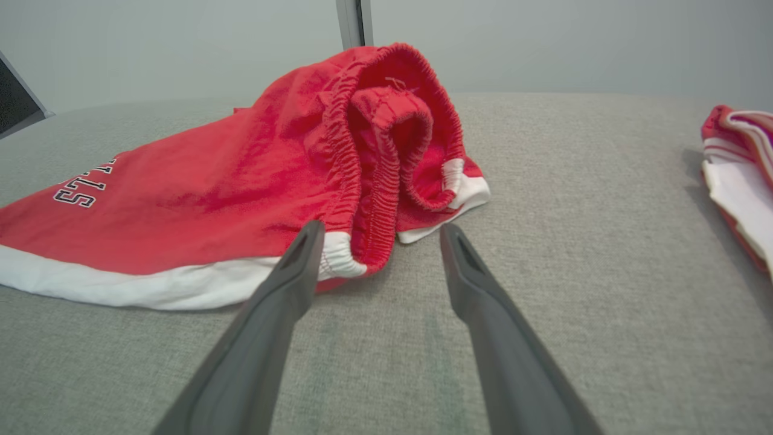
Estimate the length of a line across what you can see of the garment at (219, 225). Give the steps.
Physical span ≈ 24.8 cm
Opposite edges: (65, 298), (456, 113)
Apparent span = sqrt((456 - 65)^2 + (298 - 113)^2) = 433 px
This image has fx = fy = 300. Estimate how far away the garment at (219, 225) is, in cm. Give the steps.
Depth = focal length * physical span / apparent span = 300 * 24.8 / 433 = 17.2 cm
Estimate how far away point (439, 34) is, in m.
0.568
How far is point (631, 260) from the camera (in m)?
0.154
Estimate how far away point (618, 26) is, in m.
0.495
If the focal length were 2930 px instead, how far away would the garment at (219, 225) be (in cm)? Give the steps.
Depth = focal length * physical span / apparent span = 2930 * 24.8 / 433 = 167.8 cm
